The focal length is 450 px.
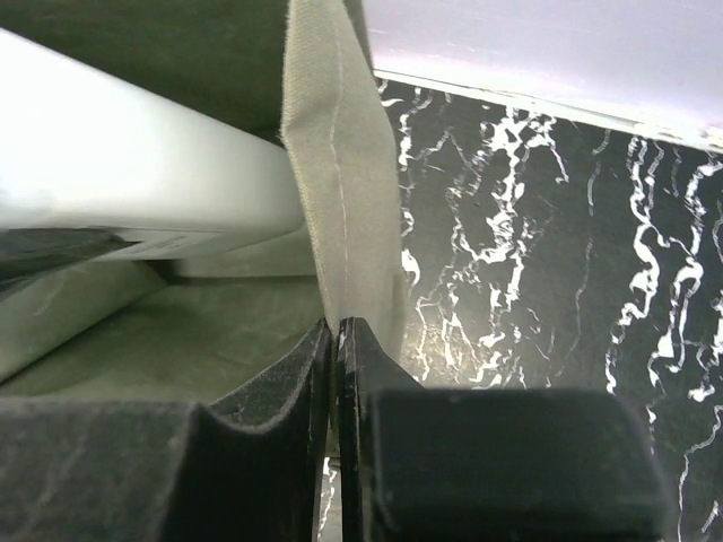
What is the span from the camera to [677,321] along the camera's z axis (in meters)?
0.40

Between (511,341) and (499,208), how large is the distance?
124 mm

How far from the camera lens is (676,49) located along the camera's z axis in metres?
0.36

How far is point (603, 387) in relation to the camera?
15.40 inches

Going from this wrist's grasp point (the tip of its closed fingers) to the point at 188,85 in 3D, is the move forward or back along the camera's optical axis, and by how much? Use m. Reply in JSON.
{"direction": "forward", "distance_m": 0.132}

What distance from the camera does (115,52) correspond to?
240 millimetres

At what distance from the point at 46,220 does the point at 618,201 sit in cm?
44.8

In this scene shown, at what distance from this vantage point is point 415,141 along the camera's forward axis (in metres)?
0.43

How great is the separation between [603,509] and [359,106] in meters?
0.14

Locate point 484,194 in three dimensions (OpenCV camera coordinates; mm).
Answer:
(115, -76, 419)

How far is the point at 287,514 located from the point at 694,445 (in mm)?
447

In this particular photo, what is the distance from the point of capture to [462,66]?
1.395 ft

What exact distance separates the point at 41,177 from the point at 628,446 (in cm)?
12.4

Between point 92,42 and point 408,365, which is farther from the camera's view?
point 408,365

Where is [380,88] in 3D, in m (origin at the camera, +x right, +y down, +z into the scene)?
(0.017, -0.184, 0.436)

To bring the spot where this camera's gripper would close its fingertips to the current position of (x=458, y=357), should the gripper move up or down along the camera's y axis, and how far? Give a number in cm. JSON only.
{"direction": "down", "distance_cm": 5.7}

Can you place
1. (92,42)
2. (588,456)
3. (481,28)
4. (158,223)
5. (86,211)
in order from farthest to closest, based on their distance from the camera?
(481,28) > (92,42) > (158,223) > (86,211) > (588,456)

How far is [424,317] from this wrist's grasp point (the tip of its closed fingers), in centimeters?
26.1

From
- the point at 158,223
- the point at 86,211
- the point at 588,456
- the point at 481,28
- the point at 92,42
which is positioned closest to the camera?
the point at 588,456

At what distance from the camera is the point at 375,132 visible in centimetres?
16.3

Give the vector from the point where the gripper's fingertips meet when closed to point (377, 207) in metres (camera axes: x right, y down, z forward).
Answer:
(0.014, -0.042, 0.013)

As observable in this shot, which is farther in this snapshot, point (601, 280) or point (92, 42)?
point (601, 280)

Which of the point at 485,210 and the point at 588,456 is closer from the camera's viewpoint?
the point at 588,456

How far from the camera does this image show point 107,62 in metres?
0.24

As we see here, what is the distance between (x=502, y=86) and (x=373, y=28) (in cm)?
13.6

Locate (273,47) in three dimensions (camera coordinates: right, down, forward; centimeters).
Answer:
(-5.5, -14.2, 27.5)

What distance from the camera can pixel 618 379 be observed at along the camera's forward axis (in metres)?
0.39
